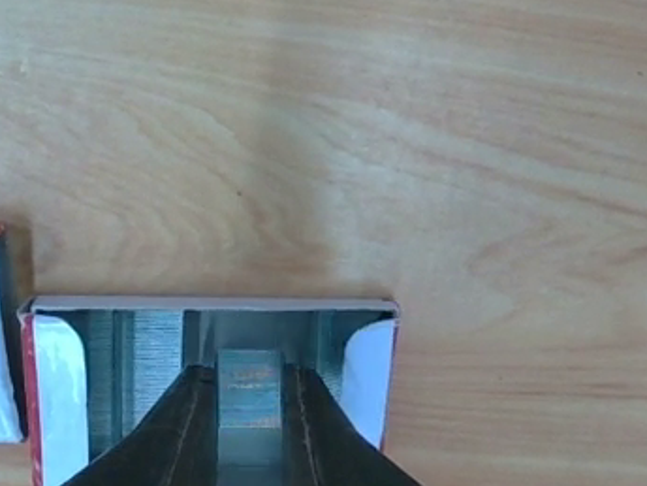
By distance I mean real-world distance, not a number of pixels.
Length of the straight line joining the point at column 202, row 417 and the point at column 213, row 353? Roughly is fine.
3 cm
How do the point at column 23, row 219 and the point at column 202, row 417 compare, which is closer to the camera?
The point at column 202, row 417
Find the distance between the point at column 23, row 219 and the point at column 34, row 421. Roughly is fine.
4 cm
